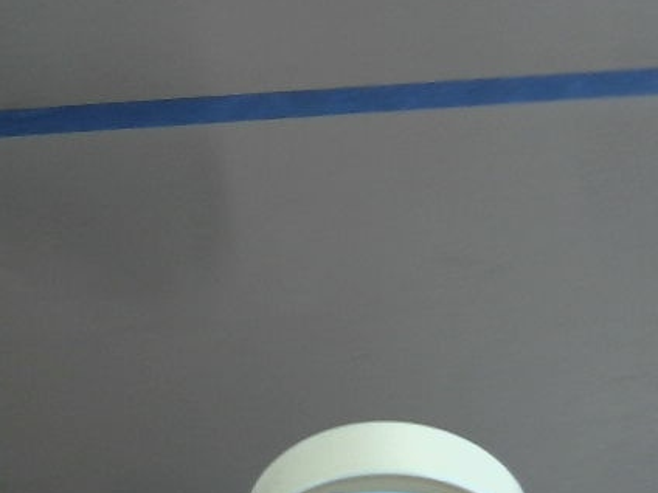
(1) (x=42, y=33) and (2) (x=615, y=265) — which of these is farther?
(2) (x=615, y=265)

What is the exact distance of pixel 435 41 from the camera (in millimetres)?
272

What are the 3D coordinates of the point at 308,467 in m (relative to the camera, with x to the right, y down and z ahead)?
(-0.004, 0.043, 0.142)

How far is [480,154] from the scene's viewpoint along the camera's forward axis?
278 mm

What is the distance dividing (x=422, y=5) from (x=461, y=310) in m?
0.119

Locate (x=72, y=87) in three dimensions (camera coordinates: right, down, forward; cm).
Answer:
(-9.6, -6.0, 26.9)

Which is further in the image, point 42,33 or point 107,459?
point 107,459

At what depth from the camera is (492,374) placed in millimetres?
290

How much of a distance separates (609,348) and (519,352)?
3.7 cm

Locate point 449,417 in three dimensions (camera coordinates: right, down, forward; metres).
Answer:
(0.048, 0.068, 0.292)

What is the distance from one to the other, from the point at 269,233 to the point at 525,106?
0.362ft

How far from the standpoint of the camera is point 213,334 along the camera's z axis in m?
0.283

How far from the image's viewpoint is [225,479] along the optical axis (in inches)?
11.47

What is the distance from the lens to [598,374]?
0.960 ft

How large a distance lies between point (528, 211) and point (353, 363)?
0.299 feet

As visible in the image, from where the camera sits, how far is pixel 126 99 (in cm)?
27.0

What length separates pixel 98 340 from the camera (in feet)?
0.925

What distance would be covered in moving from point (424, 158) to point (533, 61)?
0.184ft

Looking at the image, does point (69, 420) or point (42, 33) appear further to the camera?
point (69, 420)

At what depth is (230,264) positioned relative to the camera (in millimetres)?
280
